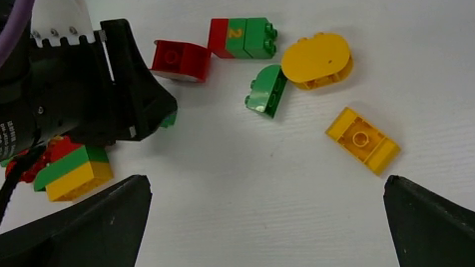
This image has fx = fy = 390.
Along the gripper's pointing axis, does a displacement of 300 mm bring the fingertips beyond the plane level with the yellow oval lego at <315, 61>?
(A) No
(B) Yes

B

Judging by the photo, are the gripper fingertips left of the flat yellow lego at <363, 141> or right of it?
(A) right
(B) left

B

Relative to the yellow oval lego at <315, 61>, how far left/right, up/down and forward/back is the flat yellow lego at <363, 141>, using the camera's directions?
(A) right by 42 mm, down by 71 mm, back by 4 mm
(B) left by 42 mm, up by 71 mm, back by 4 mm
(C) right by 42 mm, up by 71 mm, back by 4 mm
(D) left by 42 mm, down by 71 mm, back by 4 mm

A

